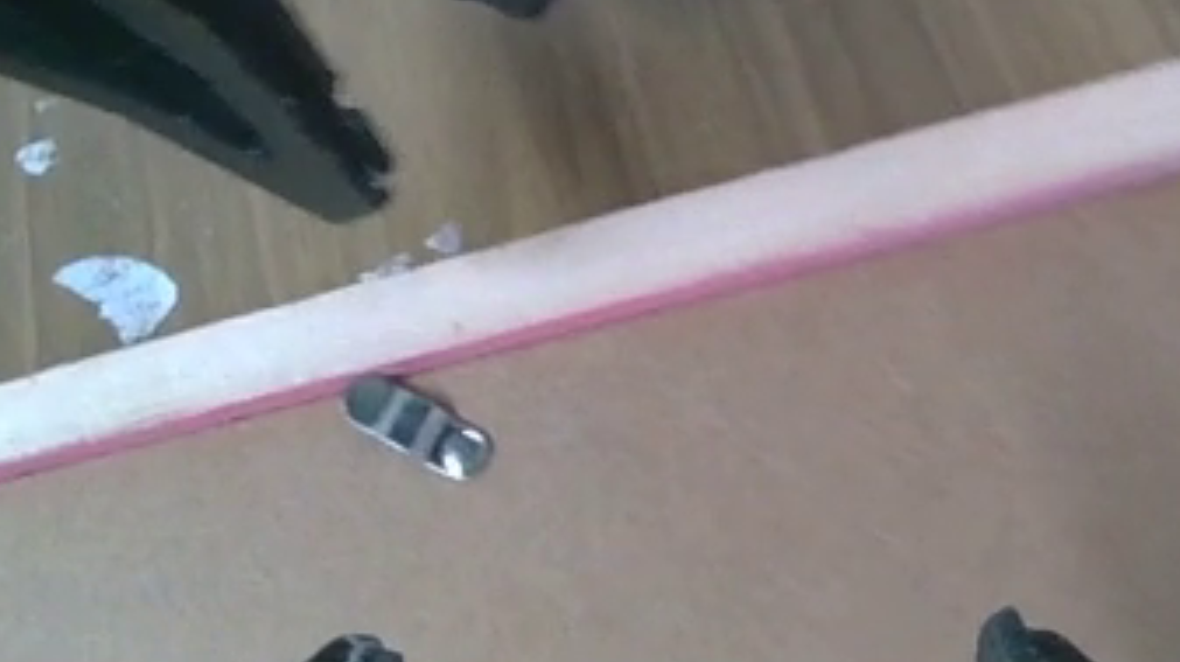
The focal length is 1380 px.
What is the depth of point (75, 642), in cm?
21.0
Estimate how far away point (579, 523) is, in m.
0.198
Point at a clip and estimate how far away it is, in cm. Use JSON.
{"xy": [418, 429], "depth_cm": 20.3}
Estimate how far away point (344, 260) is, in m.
0.230
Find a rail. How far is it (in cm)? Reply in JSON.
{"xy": [758, 253], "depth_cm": 19.4}
